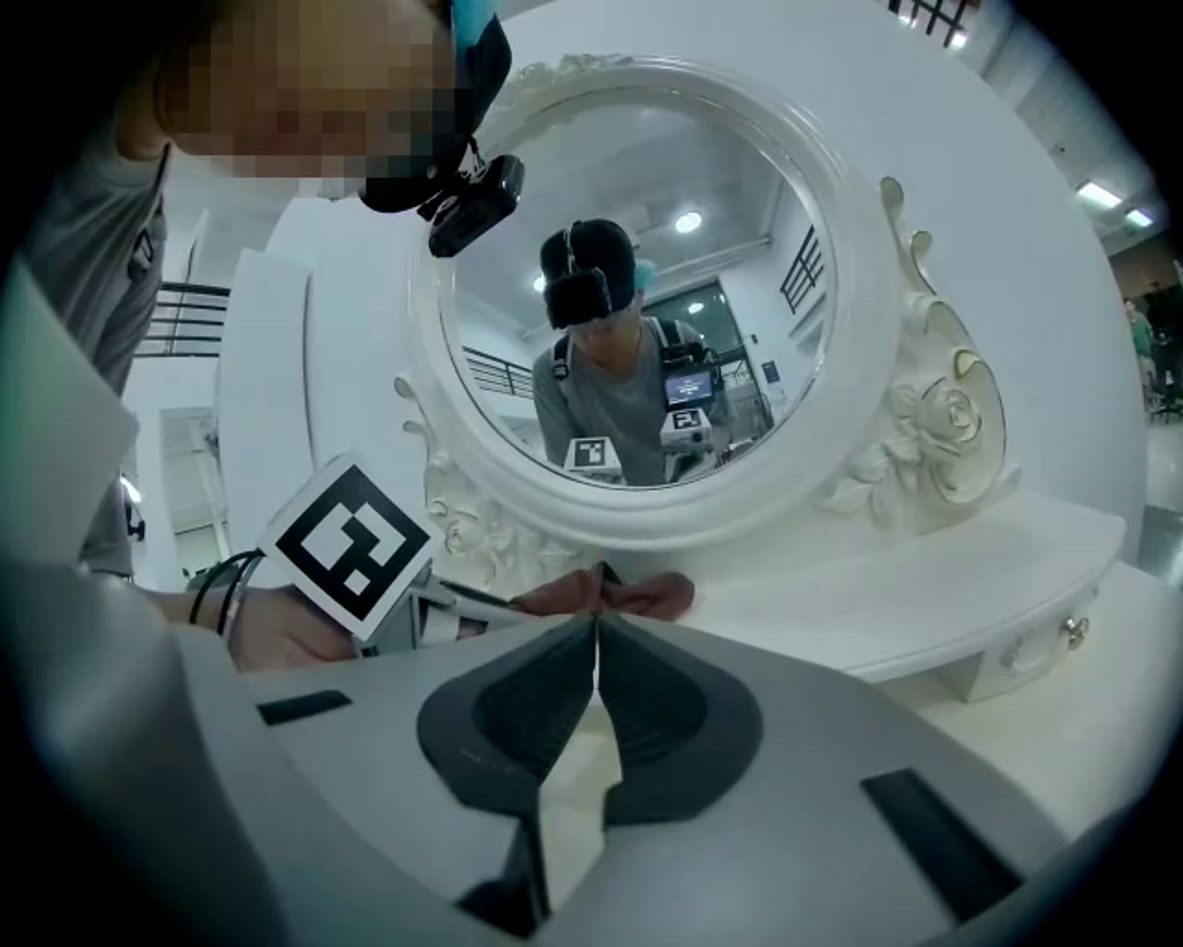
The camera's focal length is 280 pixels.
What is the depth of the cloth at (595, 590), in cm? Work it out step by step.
Real size: about 12.9 cm
Edges: (541, 588), (694, 594)
Size in the image = sqrt((694 - 541)^2 + (594 - 588)^2) = 153 px
Distance from the camera = focal length * real size / size in the image = 280 * 12.9 / 153 = 23.6 cm
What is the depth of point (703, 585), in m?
0.23
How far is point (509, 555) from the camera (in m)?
0.30
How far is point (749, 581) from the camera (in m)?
0.22
